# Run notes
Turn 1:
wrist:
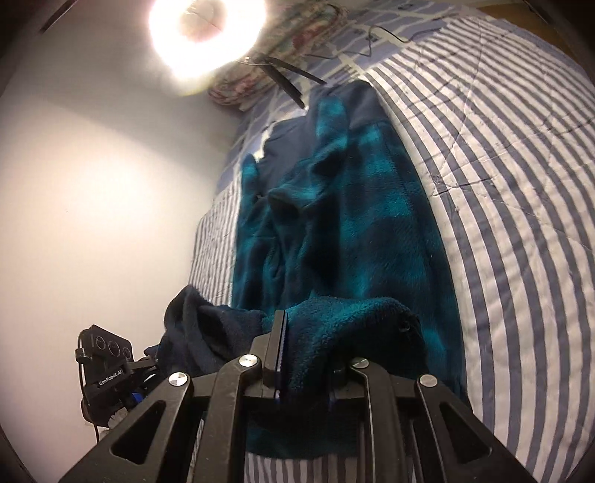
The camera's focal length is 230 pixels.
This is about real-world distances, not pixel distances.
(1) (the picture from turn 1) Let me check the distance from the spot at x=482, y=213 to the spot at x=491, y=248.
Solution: roughly 0.032 meters
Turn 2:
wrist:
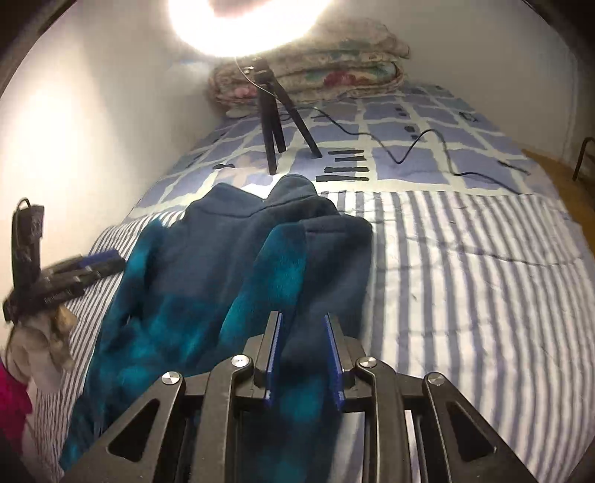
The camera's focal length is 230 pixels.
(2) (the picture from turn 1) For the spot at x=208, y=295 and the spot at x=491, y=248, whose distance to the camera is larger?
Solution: the spot at x=208, y=295
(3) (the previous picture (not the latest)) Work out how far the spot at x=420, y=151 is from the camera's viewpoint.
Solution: roughly 0.201 meters
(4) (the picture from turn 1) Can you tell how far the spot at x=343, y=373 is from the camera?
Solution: roughly 0.074 meters
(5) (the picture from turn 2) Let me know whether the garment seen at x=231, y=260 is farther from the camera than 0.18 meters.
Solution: yes
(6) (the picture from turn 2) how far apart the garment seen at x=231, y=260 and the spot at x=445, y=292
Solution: roughly 0.211 meters
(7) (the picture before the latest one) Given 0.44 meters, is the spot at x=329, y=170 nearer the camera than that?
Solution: yes
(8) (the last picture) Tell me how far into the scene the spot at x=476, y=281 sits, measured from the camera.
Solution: roughly 0.167 meters
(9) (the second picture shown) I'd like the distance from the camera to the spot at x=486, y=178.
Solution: roughly 0.266 meters
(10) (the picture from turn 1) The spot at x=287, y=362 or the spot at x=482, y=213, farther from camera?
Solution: the spot at x=482, y=213
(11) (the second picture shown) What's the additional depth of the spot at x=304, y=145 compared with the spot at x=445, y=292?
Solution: roughly 0.267 meters
